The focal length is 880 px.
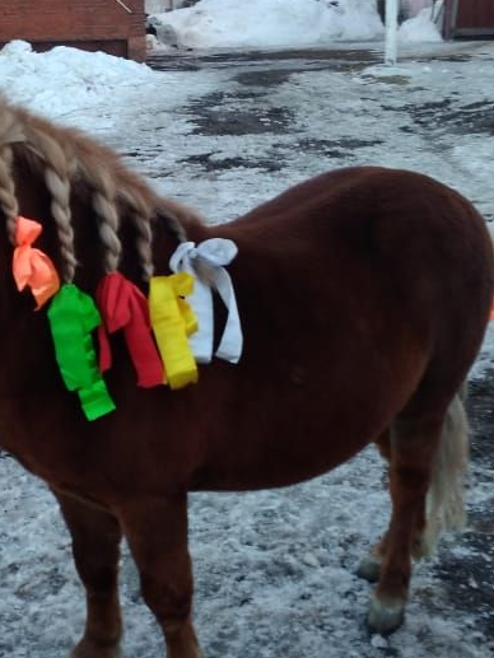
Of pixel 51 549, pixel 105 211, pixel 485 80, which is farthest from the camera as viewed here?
pixel 485 80

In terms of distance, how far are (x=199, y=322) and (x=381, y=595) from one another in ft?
4.14

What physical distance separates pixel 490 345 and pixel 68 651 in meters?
3.11

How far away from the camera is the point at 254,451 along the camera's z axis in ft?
7.60

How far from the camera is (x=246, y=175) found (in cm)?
821

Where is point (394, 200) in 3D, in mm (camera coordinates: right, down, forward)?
(426, -373, 2680)

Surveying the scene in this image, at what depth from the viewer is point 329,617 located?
2861mm

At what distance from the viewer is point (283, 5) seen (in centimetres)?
2976

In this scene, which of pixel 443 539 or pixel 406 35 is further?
pixel 406 35

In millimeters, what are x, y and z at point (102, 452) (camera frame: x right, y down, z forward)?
(-334, 286, 2009)

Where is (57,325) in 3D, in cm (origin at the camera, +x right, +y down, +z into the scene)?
(-40, -1, 186)

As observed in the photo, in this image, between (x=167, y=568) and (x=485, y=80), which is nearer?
(x=167, y=568)

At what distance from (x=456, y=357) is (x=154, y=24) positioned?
26803 millimetres

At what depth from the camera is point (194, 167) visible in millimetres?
8587

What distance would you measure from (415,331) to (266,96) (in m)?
11.5

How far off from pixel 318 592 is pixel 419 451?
59 centimetres

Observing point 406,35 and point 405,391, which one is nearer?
point 405,391

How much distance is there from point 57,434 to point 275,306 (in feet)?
2.21

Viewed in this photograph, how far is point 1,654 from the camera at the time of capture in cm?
261

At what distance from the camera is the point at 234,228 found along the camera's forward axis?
260cm

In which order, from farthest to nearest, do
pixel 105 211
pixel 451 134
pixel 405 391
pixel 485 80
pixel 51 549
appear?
pixel 485 80 > pixel 451 134 > pixel 51 549 > pixel 405 391 > pixel 105 211

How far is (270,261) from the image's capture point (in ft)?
7.76

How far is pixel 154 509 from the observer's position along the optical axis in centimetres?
211
